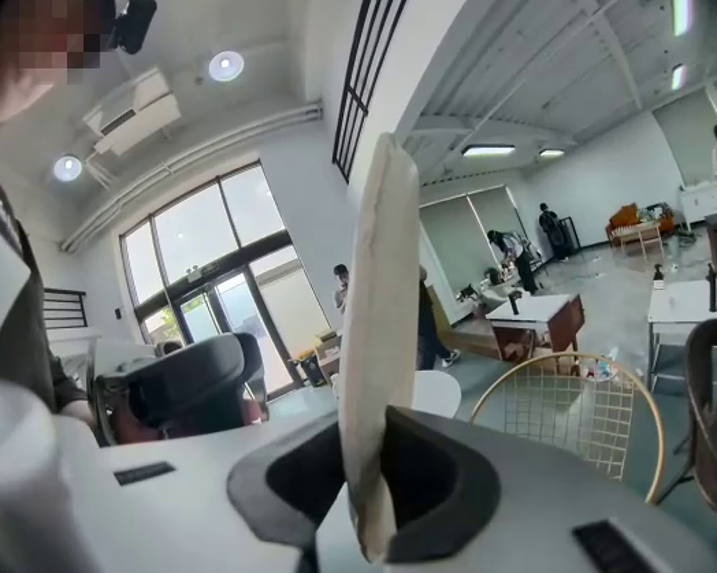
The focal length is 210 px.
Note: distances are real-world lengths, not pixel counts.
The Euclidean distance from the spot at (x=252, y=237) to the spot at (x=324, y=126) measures 2.69 m.
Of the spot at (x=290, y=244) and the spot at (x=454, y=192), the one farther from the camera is the spot at (x=454, y=192).
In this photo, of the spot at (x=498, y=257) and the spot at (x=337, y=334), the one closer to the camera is the spot at (x=337, y=334).
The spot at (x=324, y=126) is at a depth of 3.71 m.
